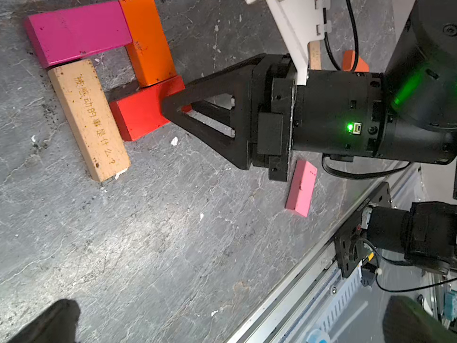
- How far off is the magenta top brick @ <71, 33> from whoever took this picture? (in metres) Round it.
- 0.20 metres.
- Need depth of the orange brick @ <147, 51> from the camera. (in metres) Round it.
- 0.24 metres.
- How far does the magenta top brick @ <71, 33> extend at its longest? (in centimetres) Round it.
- 6 centimetres.
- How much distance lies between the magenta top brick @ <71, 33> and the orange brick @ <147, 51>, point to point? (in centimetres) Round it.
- 5 centimetres.
